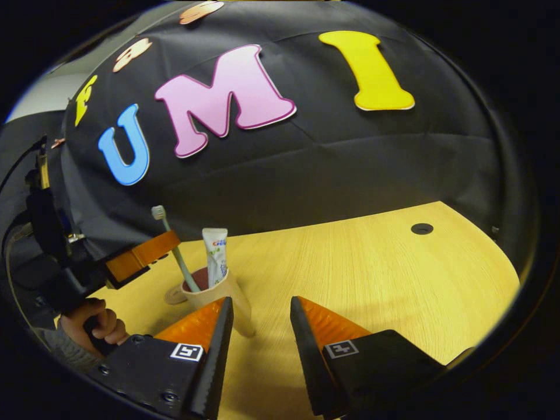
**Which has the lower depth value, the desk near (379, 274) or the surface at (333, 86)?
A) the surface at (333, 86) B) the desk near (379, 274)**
B

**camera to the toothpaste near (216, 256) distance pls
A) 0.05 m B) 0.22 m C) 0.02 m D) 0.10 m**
B

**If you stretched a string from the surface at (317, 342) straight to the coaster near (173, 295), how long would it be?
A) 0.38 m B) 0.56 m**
A

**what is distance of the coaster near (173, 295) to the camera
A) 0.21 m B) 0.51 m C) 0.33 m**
C

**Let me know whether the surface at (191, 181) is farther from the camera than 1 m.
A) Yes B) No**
B

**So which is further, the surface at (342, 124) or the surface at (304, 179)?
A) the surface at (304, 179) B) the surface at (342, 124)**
A

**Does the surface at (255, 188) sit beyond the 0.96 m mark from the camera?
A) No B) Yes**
A

